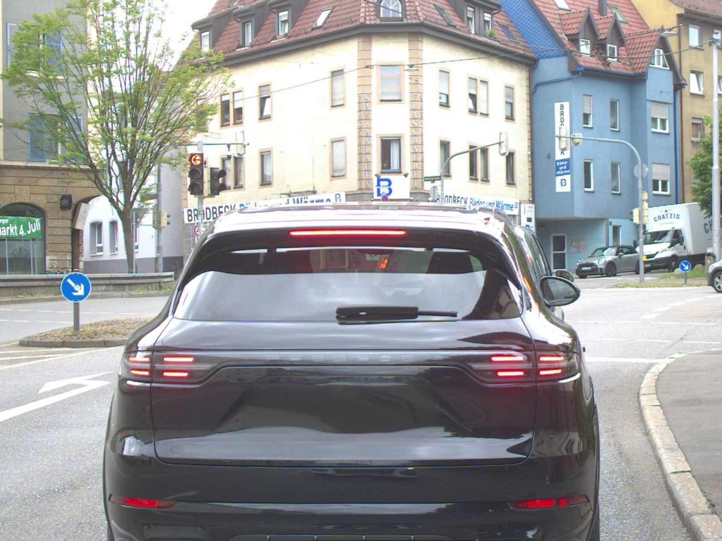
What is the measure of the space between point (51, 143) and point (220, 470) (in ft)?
173

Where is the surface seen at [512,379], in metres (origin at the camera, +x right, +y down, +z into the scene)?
(0.55, 0.39, 5.62)

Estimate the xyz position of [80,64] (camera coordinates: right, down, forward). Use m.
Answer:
(-9.49, -6.95, 52.48)

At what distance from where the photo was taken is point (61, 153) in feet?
189

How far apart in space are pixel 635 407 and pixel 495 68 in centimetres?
6200

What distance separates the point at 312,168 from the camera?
239ft

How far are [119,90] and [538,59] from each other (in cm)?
3103

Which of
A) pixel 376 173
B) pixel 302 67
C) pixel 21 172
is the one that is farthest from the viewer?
pixel 302 67

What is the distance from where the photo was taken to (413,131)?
2717 inches

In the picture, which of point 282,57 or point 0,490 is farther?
point 282,57

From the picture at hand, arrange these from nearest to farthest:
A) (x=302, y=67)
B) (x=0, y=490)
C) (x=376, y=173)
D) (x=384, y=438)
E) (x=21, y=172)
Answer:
(x=384, y=438)
(x=0, y=490)
(x=21, y=172)
(x=376, y=173)
(x=302, y=67)

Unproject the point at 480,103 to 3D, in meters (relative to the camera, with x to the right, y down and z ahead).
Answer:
(5.66, -7.83, 72.83)

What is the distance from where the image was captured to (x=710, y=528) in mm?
7656

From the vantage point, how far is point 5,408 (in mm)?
13466

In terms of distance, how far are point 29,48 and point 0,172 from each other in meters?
5.14

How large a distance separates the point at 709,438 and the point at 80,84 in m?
49.5

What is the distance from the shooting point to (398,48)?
69.0 meters

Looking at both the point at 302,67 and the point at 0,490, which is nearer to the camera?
the point at 0,490

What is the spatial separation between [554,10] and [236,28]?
53.4 feet

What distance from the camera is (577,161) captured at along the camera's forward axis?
255 ft

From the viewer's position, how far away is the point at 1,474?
10.0 metres

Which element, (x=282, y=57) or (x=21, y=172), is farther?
(x=282, y=57)

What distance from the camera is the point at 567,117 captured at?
78048mm
